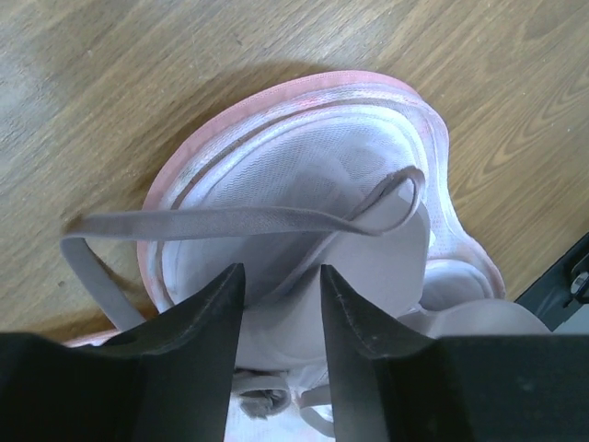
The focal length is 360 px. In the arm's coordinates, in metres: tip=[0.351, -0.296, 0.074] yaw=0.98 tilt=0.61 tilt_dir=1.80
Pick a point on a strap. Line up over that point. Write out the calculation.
Strap: at (232, 221)
Going straight down, the gripper lands at: (264, 249)
Gap right in the picture: about -0.015 m
Gap up in the picture: about 0.020 m
Picture right, in the arm's axes = (cos(yaw), sin(yaw)) = (cos(0.98), sin(0.98)) = (0.557, 0.830)
Picture up, in the arm's axes = (-sin(yaw), cos(yaw)) = (-0.830, 0.557)
Move = gap right * picture right + gap up * picture up = -0.015 * (0.557, 0.830) + 0.020 * (-0.830, 0.557) = (-0.025, -0.001) m
New position = tip + move = (0.351, -0.296) + (-0.025, -0.001) = (0.326, -0.297) m
Distance to move = sqrt((-0.025)^2 + (-0.001)^2) = 0.025 m
Already lined up (within 0.02 m)? 0.025 >= 0.02, so no
